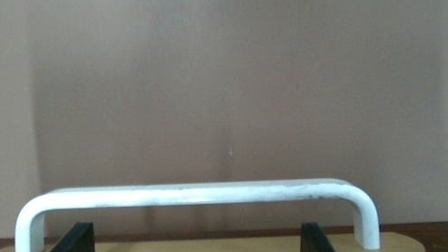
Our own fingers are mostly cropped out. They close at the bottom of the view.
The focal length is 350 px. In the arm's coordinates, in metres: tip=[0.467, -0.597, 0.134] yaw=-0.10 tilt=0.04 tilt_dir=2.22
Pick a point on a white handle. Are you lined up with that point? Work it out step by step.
White handle: pixel (84, 198)
Spot straight below the gripper: (212, 171)
Error right in the picture ≈ -0.061 m
Error up in the picture ≈ 0.015 m (measured in the arm's xy plane; from this camera angle, the point appears below the landing spot)
Picture right, in the arm's axes = (cos(yaw), sin(yaw)) = (cos(-0.10), sin(-0.10)) = (0.995, -0.100)
Picture up, in the arm's axes = (-sin(yaw), cos(yaw)) = (0.100, 0.995)
Move = error right × picture right + error up × picture up = -0.061 × (0.995, -0.100) + 0.015 × (0.100, 0.995) = (-0.059, 0.021) m
Goal = tip + move = (0.467, -0.597) + (-0.059, 0.021) = (0.408, -0.576) m
Length of the move = √((-0.059)² + 0.021²) = 0.063 m
Lined up (within 0.02 m)? 0.063 ≥ 0.02, so no
